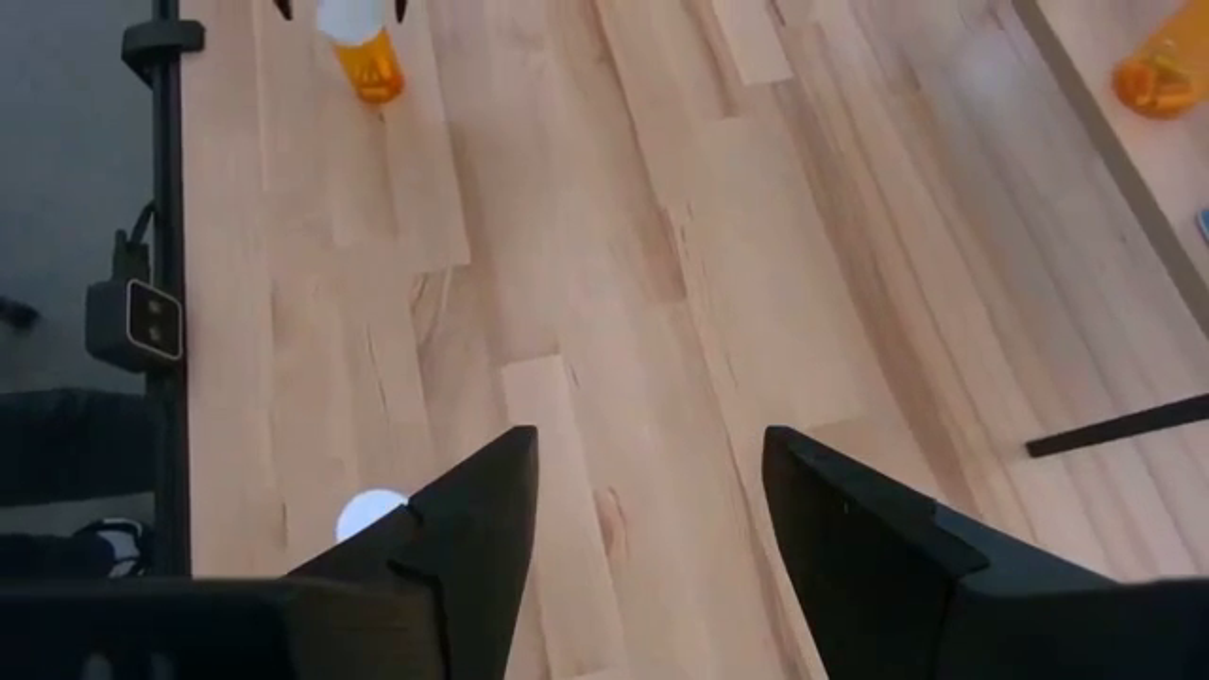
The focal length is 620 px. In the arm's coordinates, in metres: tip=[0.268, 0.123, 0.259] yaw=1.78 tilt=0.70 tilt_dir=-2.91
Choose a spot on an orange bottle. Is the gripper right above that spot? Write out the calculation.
Orange bottle: pixel (1160, 78)
Where the gripper would land: (623, 527)
Error right in the image ≈ 0.248 m
Error up in the image ≈ 0.193 m
Image right, in the arm's axes = (cos(yaw), sin(yaw)) = (cos(1.78), sin(1.78)) = (-0.208, 0.978)
Image up, in the arm's axes = (-sin(yaw), cos(yaw)) = (-0.978, -0.208)
Move = error right * image right + error up * image up = 0.248 * (-0.208, 0.978) + 0.193 * (-0.978, -0.208) = (-0.240, 0.202) m
New position = tip + move = (0.268, 0.123) + (-0.240, 0.202) = (0.028, 0.325) m
Distance to move = sqrt((-0.240)^2 + 0.202^2) = 0.314 m
Lined up (within 0.02 m)? 0.314 >= 0.02, so no
